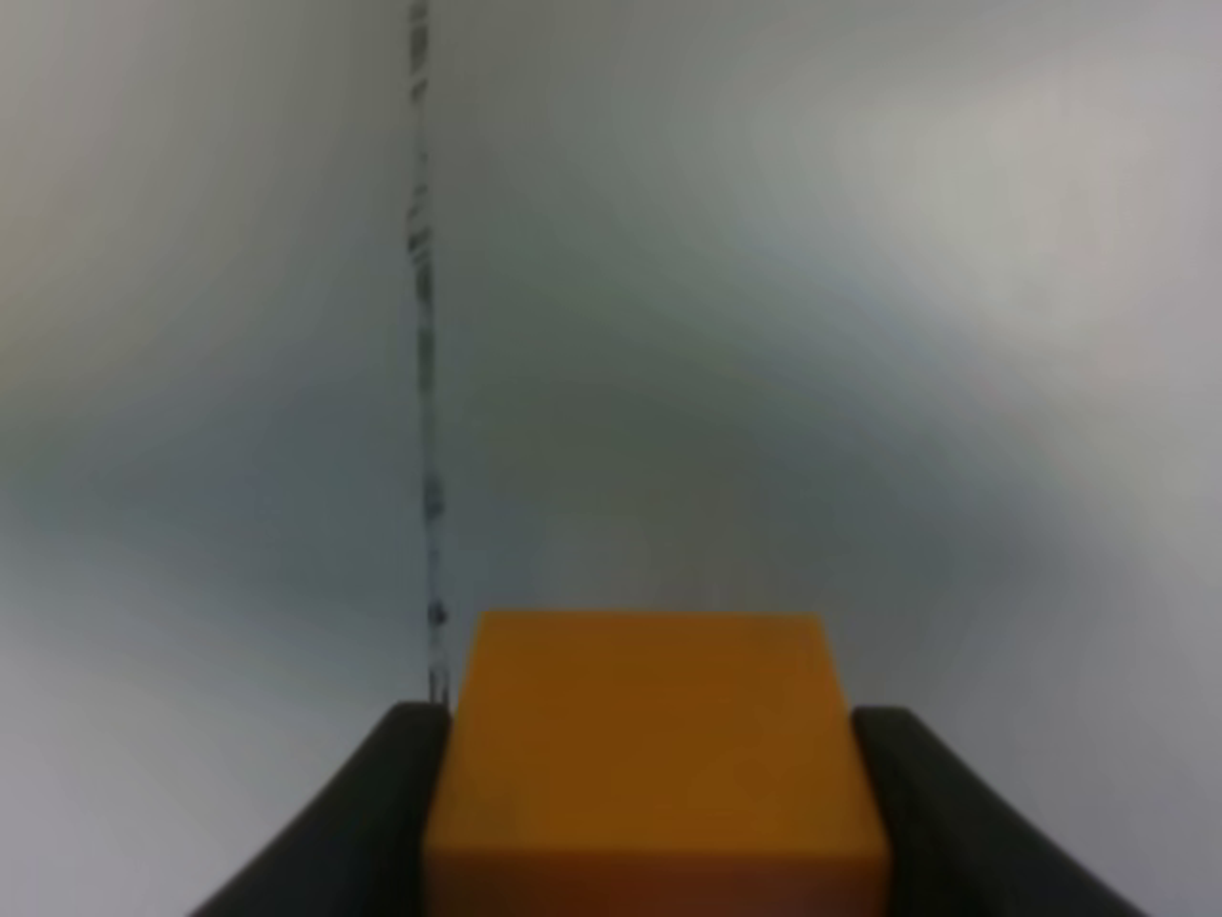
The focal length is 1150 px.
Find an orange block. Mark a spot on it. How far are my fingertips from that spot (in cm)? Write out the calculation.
Where the fingertips would meet: pixel (653, 748), depth ≈ 12.4 cm
Orange block: pixel (646, 765), depth ≈ 10.5 cm
Ahead = object depth - fingertip depth = 10.5 - 12.4 = -1.9 cm
Right of the fingertips ≈ -0.1 cm
Down from the fingertips ≈ -0.3 cm
Straight-line distance = sqrt(ahead^2 + right^2 + down^2) = sqrt((-1.9)^2 + (-0.1)^2 + (-0.3)^2) = 1.9 cm
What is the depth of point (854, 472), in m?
0.16
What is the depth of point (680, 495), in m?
0.17
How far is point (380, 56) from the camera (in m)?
0.15
